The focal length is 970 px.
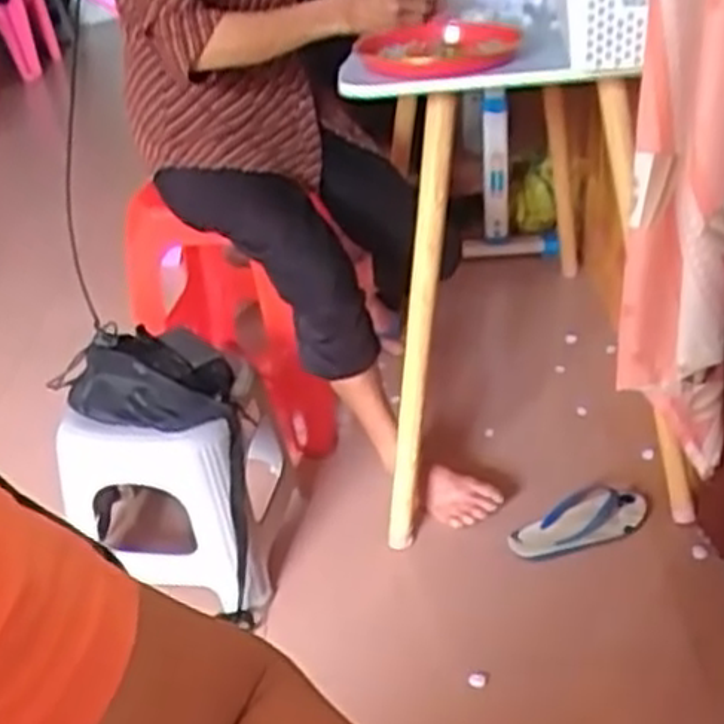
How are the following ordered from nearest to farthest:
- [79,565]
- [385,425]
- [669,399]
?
[79,565], [669,399], [385,425]

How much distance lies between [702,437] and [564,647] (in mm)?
364

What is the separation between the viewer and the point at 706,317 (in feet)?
3.93

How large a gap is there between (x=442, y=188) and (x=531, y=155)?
1.37m

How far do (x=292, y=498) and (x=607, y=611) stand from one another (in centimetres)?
54.2

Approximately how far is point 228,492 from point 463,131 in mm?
1432

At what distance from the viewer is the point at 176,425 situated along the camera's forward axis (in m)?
1.31

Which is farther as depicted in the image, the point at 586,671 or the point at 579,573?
the point at 579,573

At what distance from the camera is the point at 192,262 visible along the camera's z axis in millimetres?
1903

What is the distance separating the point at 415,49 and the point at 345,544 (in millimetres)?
780

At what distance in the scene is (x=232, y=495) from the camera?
4.463 feet

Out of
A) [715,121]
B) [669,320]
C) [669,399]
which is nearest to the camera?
[715,121]

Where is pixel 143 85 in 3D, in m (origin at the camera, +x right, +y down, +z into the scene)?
(-0.328, -0.415, 1.484)

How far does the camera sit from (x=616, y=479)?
5.847 ft

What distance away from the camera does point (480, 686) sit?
1.34m

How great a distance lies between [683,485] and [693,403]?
0.770 ft

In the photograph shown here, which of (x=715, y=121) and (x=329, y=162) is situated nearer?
(x=715, y=121)

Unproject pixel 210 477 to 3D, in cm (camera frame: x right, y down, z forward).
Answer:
(-20.9, 16.0, 133.6)

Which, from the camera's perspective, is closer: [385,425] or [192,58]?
[192,58]

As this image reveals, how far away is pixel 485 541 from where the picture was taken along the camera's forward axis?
1551 millimetres

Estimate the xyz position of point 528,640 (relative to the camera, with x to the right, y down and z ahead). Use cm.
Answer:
(24.4, 40.8, 139.9)

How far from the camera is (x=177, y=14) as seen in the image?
1316mm

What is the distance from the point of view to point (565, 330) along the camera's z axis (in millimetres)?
2054
